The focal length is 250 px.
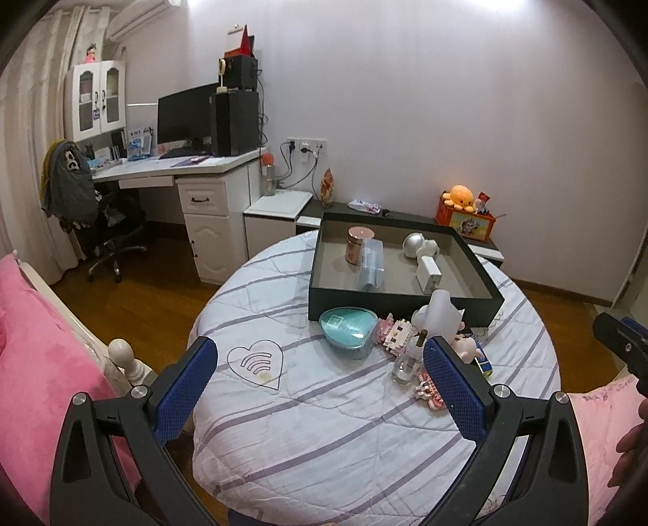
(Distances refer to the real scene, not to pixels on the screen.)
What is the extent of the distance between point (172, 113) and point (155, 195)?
0.87 metres

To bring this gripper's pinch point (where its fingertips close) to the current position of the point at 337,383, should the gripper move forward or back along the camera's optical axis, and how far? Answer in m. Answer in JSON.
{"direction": "forward", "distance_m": 0.114}

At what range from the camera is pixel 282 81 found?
117.8 cm

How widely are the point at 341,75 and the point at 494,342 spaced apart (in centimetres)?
145.8

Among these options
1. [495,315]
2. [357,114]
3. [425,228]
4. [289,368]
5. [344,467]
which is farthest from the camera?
[357,114]

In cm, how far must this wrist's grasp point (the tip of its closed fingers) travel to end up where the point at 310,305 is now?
17.8

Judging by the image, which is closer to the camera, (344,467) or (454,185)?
(344,467)

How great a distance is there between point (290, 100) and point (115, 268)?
1640 millimetres

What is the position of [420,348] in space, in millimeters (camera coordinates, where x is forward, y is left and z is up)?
(230, -105, -84)

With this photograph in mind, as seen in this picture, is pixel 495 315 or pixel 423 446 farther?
pixel 495 315

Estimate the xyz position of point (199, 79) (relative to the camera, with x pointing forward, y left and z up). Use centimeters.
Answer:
(121.7, 82.5, 130.0)

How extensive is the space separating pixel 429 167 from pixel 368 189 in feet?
1.32

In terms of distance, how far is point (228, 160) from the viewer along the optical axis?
42.54 inches

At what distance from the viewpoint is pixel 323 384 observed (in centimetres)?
24.3

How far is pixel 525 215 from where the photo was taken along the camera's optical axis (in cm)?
125.8

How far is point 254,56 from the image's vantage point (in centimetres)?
102.2

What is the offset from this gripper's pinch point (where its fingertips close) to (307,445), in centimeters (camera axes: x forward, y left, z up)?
(5.5, 1.0, -12.9)

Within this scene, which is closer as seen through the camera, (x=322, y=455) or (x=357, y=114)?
(x=322, y=455)

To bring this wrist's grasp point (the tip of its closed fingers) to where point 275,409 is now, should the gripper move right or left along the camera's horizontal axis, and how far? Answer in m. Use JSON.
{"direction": "left", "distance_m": 0.042}

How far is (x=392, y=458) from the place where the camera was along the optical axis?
0.563ft

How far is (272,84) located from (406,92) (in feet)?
2.58

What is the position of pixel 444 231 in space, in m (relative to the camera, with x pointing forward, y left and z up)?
(0.477, -0.267, 0.073)

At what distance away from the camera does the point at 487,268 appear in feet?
1.44

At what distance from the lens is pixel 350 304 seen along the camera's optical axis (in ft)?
0.99

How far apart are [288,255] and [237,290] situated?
0.12m

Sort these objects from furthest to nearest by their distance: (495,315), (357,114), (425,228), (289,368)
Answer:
(357,114) → (425,228) → (495,315) → (289,368)

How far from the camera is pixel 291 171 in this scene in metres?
1.49
